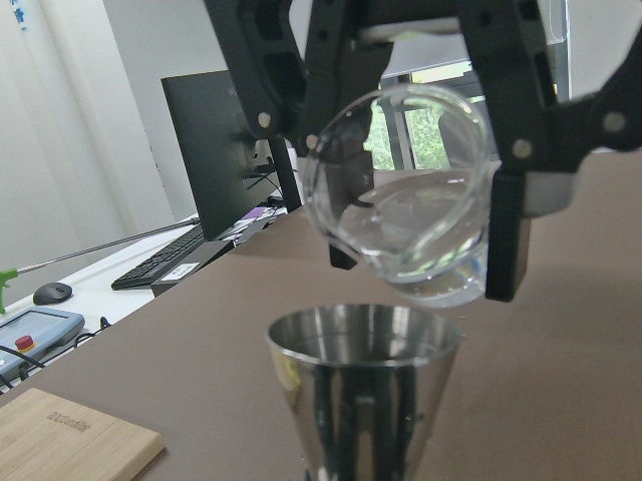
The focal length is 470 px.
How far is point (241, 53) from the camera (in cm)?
15.0
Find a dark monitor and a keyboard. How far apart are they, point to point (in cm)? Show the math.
Dark monitor: at (233, 167), depth ≈ 104.5 cm
Keyboard: at (164, 261), depth ≈ 122.0 cm
Difference across the image ≈ 30.4 cm
Depth difference = 122.0 - 104.5 = 17.5 cm
Distance = sqrt(difference across the image^2 + depth difference^2) = sqrt(30.4^2 + 17.5^2) = 35.1 cm
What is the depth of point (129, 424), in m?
0.46
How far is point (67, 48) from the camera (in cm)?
224.2
